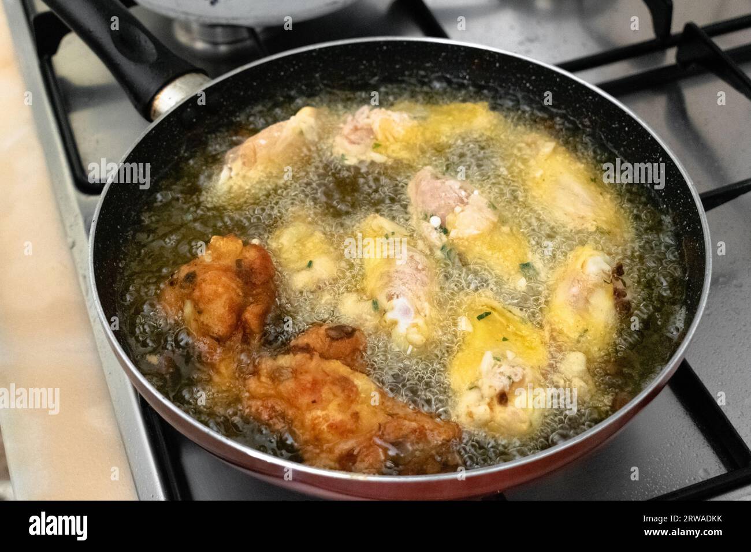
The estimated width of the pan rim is 26.6 cm.
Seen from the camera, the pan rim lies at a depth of 46.3 cm.
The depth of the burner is 71.7 cm.
